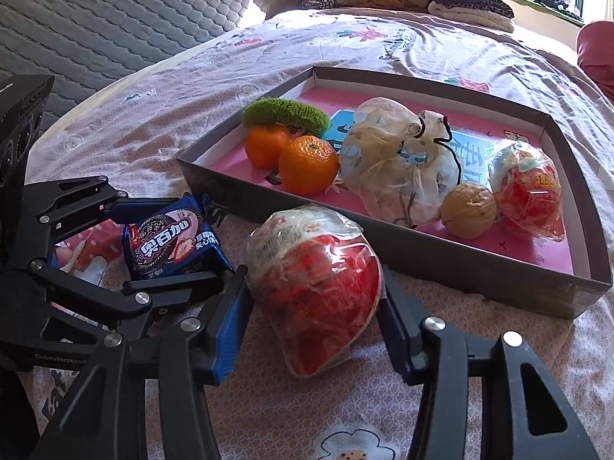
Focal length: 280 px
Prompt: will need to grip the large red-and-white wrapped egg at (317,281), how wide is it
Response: about 4.8 centimeters

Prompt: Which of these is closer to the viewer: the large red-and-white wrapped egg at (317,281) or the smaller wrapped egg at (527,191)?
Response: the large red-and-white wrapped egg

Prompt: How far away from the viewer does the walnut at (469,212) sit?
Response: about 13.4 centimeters

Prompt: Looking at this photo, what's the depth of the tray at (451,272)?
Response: about 12.4 centimeters

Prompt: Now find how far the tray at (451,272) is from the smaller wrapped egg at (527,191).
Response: about 6.3 centimeters

